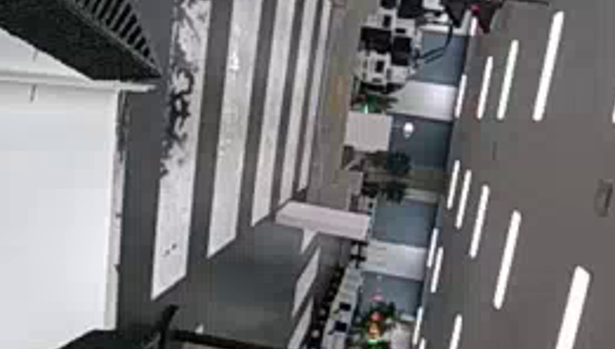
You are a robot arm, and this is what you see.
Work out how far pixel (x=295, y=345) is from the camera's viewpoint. It's about 786.9 centimetres away.
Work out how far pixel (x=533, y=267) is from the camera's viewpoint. It's about 513.1 centimetres away.
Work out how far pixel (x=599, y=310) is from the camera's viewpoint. It's about 345.6 centimetres away.
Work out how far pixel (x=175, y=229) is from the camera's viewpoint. It's about 270.3 centimetres away.
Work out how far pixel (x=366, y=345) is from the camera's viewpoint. It's about 1042.4 centimetres away.
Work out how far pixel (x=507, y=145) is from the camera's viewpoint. It's about 743.9 centimetres away.
